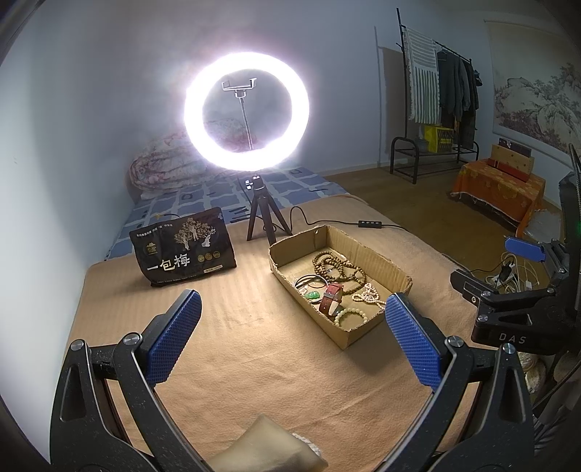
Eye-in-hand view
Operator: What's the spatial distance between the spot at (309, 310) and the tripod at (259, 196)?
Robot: Approximately 286 millimeters
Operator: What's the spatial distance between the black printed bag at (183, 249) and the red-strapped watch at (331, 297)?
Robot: Approximately 347 millimeters
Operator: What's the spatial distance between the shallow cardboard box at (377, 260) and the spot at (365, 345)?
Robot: Approximately 177 millimeters
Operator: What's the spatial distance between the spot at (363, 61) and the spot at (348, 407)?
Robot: Approximately 2393 millimeters
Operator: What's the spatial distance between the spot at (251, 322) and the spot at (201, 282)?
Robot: Approximately 178 millimeters
